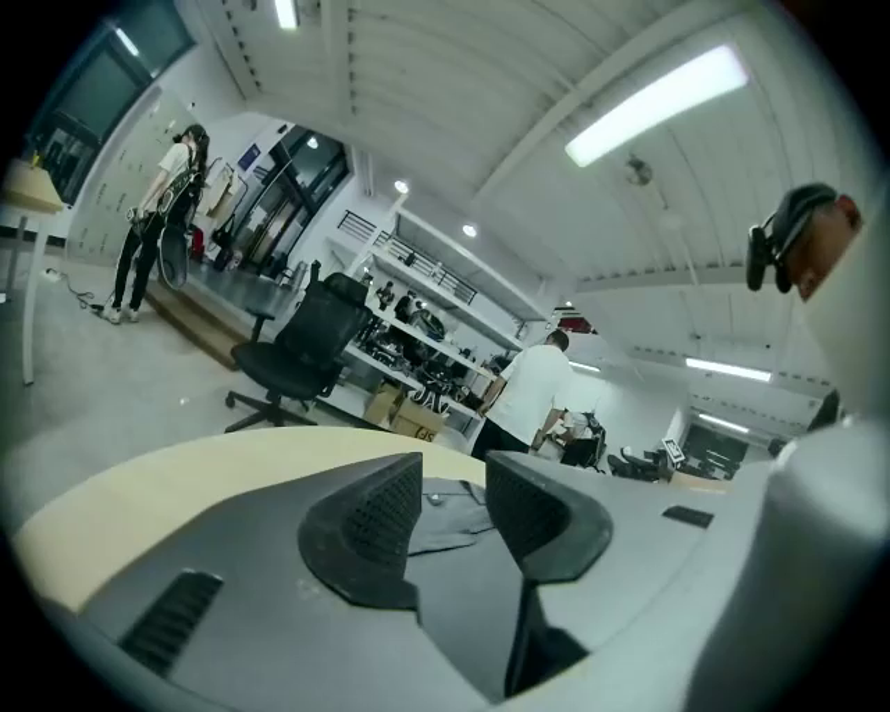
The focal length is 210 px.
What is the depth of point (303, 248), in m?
5.54
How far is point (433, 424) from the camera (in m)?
1.75
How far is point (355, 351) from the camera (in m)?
1.62
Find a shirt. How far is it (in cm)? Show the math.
Pixel: (538, 374)
Edges: (506, 367), (552, 408)
Size in the image = √((552 − 506)² + (408 − 367)²) = 62 px
Real size ≈ 46.0 cm
Depth = focal length × real size / size in the image = 210 × 46.0 / 62 = 155.8 cm
